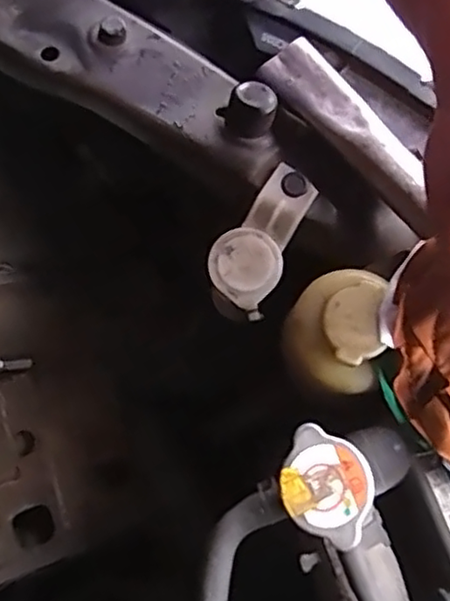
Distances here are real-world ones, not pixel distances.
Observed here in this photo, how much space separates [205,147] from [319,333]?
0.136 meters

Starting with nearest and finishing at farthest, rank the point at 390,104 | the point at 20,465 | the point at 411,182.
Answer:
1. the point at 411,182
2. the point at 390,104
3. the point at 20,465

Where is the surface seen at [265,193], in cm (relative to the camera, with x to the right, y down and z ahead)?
(2.5, -6.7, 39.5)

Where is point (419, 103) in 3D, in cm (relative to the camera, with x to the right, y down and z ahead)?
(12.9, -13.0, 40.6)

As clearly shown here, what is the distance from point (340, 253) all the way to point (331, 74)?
11.4 centimetres

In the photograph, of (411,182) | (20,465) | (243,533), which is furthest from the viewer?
(20,465)

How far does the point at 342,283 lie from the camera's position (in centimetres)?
37.0

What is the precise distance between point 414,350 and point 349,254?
0.079m

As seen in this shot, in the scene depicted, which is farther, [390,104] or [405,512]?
[390,104]

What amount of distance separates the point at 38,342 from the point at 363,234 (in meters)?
0.311

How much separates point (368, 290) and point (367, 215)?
0.066 m

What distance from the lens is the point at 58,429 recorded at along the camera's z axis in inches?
22.31

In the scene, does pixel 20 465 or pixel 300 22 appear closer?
pixel 300 22

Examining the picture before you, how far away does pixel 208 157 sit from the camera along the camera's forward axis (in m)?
0.401

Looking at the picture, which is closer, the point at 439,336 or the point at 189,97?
the point at 439,336

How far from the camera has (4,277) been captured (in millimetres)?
531

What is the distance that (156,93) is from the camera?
0.405 metres

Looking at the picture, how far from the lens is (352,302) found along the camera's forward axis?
0.360 meters

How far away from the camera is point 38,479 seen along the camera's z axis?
555 mm

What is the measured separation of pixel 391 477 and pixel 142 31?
0.314 m

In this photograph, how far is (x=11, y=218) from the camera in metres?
0.565

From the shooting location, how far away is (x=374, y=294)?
0.360m

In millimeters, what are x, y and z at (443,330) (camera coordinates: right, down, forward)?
(119, 16, 345)
